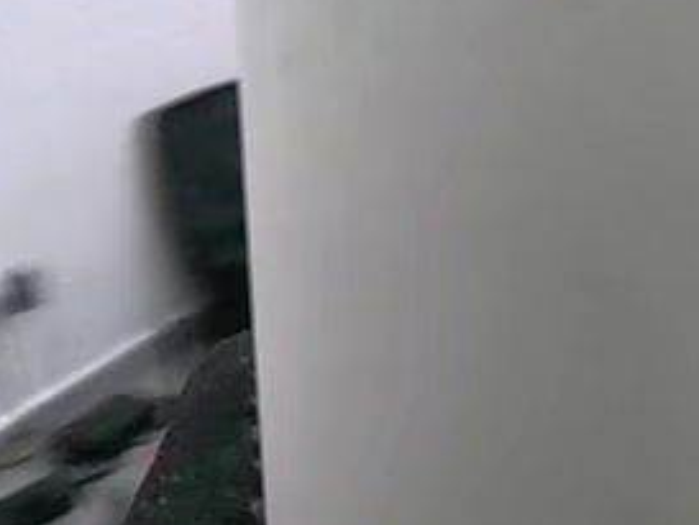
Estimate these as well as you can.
<question>camera to the spot at pixel <482, 390> distance pls
Report lengths in millimeters. Digits only.</question>
<answer>53</answer>
<question>Is the gap between the camera and the spot at pixel <623, 67> smaller than 20 millimeters? Return a boolean.</question>
<answer>False</answer>
<question>For this image, determine the depth of the spot at pixel <485, 88>. Report lengths in millimeters. Digits only.</question>
<answer>51</answer>
<question>Please report the distance between the lens and the leg at <605, 326>. Report lengths in millimeters. Digits only.</question>
<answer>53</answer>
<question>Tell me the distance between the camera and the spot at pixel <661, 480>. Report lengths in millimeters. Digits only.</question>
<answer>52</answer>
<question>What is the depth value of the spot at pixel <423, 124>, in millimeters? Digits only.</question>
<answer>53</answer>
<question>Camera-to-spot at pixel <551, 513> range, in millimeters? Digits only.</question>
<answer>52</answer>
<question>Give an estimate of the distance between the spot at pixel <423, 124> and the leg at <605, 326>. Report lengths in millimeters. Digits only.</question>
<answer>14</answer>
